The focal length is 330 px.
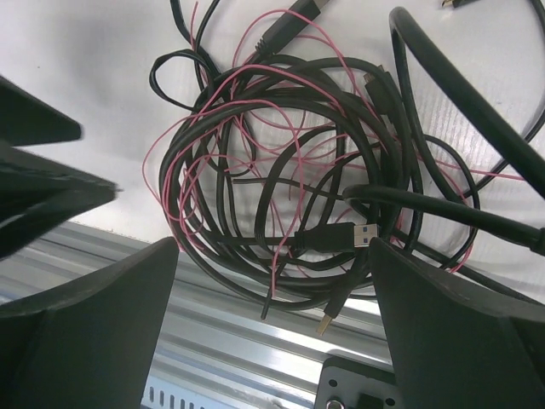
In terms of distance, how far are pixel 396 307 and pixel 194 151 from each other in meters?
0.164

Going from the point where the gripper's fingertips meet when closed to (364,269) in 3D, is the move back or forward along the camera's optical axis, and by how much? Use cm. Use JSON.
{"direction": "forward", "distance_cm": 3.8}

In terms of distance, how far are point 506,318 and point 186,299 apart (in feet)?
0.811

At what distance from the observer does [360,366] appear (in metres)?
0.238

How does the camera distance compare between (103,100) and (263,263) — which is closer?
(263,263)

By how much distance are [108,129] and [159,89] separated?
64 millimetres

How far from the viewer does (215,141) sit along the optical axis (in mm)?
224

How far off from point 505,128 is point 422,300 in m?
0.052

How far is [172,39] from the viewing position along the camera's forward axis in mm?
227

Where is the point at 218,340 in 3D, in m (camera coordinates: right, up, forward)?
(-0.045, -0.108, 0.272)

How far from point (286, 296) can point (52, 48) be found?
264mm

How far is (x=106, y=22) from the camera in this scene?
0.784ft

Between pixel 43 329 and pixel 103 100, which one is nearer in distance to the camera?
pixel 43 329

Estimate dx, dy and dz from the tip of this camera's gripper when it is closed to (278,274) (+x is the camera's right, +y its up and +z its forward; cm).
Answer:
(0.4, -2.6, 6.9)

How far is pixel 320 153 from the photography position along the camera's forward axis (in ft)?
0.699

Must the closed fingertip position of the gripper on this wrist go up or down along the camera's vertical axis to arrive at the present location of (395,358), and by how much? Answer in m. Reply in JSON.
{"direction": "down", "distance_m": 0.036}

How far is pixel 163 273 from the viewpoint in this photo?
13.3cm

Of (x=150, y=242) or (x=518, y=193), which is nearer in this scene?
(x=518, y=193)

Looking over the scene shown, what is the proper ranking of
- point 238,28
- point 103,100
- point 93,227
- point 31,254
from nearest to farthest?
1. point 238,28
2. point 103,100
3. point 93,227
4. point 31,254

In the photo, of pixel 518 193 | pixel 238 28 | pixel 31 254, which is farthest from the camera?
pixel 31 254

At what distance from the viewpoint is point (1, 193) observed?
152mm

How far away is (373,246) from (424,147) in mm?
76

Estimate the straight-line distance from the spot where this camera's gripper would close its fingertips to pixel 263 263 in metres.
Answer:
0.080

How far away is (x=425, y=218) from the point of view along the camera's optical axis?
0.204 metres

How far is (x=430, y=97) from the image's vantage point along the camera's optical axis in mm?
188

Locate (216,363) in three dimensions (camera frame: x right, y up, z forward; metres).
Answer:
(-0.048, -0.129, 0.277)

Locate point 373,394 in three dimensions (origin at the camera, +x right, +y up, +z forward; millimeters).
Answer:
(72, -134, 238)
